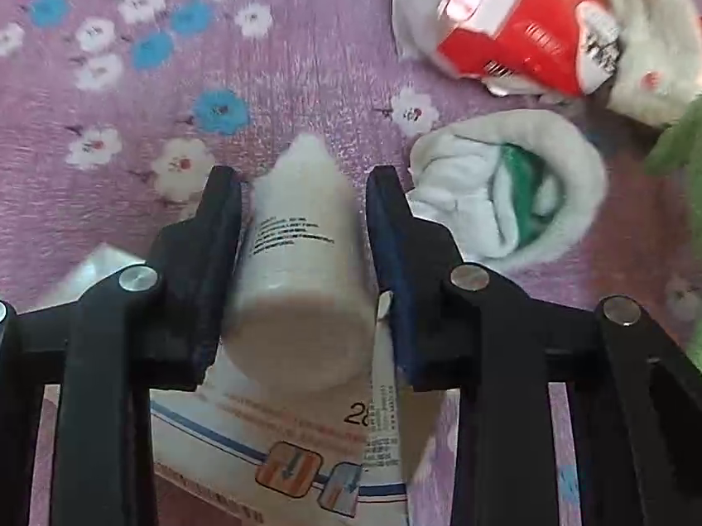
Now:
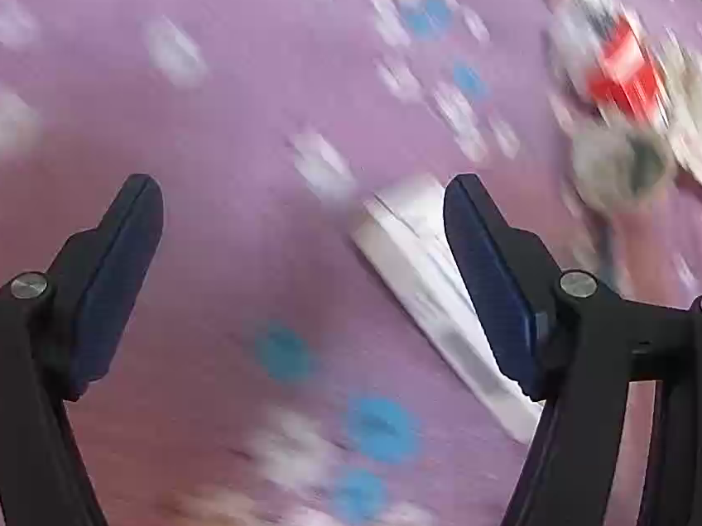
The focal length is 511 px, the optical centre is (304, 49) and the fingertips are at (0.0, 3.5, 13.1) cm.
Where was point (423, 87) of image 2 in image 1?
[131, 144]
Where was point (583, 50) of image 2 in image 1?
[421, 1]
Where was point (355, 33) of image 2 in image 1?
[47, 95]
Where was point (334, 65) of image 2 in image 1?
[3, 151]
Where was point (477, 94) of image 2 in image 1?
[226, 128]
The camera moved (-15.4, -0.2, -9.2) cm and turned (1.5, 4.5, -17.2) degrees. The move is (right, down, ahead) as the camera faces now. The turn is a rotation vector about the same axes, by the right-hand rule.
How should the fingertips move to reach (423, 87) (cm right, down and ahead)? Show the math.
Same point in image 1: (131, 144)
Lens distortion: small
With the camera's turn undone = (131, 144) rotated by (-1.5, -4.5, 17.2) degrees = (61, 97)
Parallax in x = 61 - 423 = -362 px
Pixels from centre = 61 - 304 = -243 px
Depth = (focal length × move right - pixels from centre × move ahead) / parallax = (511 × (-15.4) - (-243) × (-9.2)) / (-362) = (-7869.4 - 2235.6) / (-362) = -10105 / (-362) = 27.9 cm
Right of the camera = (x - centre x) × depth / focal length = (423 - 304) × 27.9 / 511 = 6.5 cm
Down from the camera = (y - centre y) × depth / focal length = (87 - 49) × 27.9 / 511 = 2.1 cm
From the fingertips = (right, down, depth) - fingertips = (6.5, 2.1, 27.9) - (0.0, 3.5, 13.1) = (6.5, -1.4, 14.8) cm
Would the fingertips close on that exact spot? no
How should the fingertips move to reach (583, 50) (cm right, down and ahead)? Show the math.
Same point in image 1: (421, 1)
Lens distortion: too large to triangulate
Estimated depth ≈ 31.0 cm
Right of the camera ≈ 18.9 cm
Down from the camera ≈ 0.0 cm
From the fingertips = (right, down, depth) - fingertips = (18.9, 0.0, 31.0) - (0.0, 3.5, 13.1) = (18.9, -3.5, 17.9) cm
Would the fingertips close on that exact spot? no
